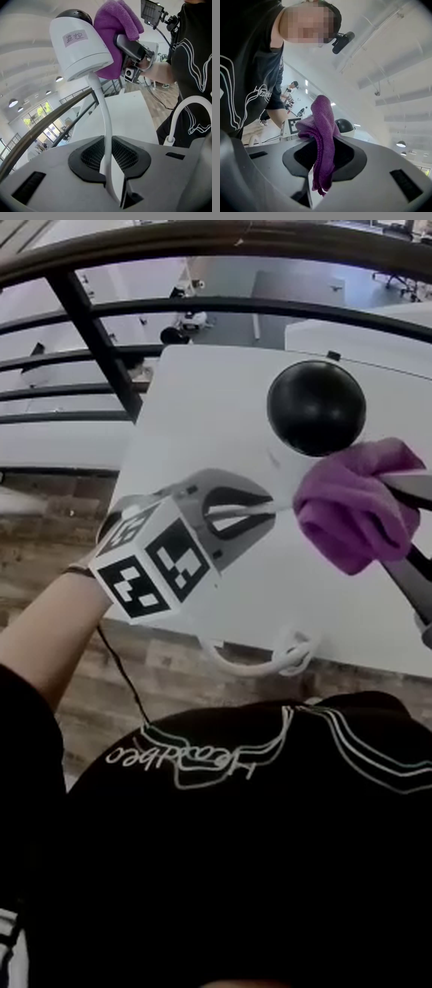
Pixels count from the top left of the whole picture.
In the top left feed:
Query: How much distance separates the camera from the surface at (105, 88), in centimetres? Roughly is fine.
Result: about 488cm
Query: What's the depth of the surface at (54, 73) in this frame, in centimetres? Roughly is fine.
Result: about 445cm
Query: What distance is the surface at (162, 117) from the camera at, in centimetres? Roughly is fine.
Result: about 117cm
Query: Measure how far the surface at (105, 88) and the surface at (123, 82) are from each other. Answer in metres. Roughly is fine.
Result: about 1.97m
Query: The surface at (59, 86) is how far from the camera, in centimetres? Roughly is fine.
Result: about 600cm
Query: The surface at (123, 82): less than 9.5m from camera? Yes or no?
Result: yes
